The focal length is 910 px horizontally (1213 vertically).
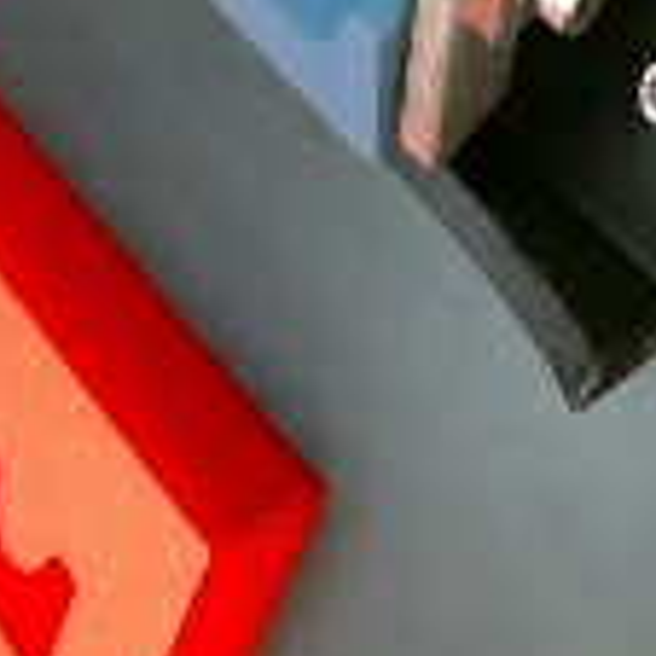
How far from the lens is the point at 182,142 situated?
0.255 m

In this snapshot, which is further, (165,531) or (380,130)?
(165,531)

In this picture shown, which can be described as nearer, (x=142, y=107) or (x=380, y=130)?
(x=380, y=130)

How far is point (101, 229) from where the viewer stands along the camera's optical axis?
270 mm

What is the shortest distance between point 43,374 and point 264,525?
2.34 inches

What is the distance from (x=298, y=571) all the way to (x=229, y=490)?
0.039 metres

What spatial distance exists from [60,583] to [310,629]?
0.068 metres

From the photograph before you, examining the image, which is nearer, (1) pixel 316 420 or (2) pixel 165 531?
(2) pixel 165 531

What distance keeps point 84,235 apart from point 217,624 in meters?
0.095

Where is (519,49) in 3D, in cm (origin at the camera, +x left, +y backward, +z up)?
(-4.2, -19.7, 4.6)

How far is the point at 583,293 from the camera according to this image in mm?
148

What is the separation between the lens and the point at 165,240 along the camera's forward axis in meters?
0.261

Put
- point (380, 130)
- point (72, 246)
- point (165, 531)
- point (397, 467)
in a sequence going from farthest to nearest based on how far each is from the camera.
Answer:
point (72, 246) > point (397, 467) > point (165, 531) > point (380, 130)

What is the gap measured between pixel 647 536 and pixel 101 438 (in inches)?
4.74

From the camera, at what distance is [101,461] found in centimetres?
21.0

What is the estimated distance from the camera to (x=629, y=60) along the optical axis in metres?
0.186

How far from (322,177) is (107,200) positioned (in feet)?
0.247

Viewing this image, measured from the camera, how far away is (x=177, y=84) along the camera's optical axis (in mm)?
255

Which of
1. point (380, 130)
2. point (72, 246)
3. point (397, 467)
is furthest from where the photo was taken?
point (72, 246)

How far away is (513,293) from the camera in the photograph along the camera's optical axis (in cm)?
14.4

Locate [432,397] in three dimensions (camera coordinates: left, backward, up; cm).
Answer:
(-2.5, -22.2, -1.2)

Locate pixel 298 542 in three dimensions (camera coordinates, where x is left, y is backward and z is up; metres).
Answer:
(0.008, -0.238, -0.041)

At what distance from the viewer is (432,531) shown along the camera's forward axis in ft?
0.737
